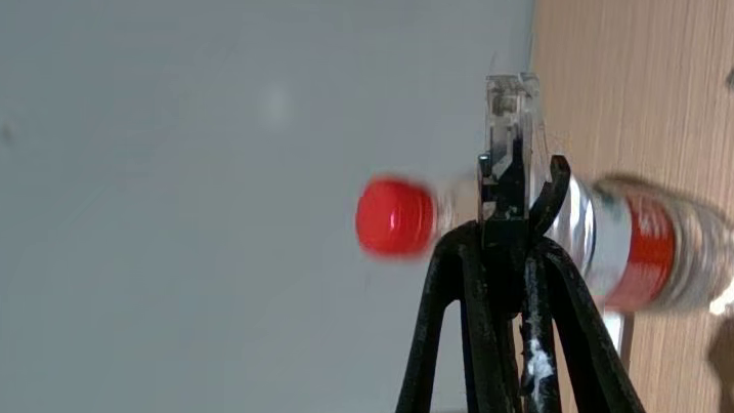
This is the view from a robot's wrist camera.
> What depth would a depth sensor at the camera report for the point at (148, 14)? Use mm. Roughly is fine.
414 mm.
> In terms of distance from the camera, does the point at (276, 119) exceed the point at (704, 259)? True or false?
True.
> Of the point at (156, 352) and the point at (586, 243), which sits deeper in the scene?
The point at (156, 352).
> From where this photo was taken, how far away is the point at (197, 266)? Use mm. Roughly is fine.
418 mm.
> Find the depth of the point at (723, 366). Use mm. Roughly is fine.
368 mm.
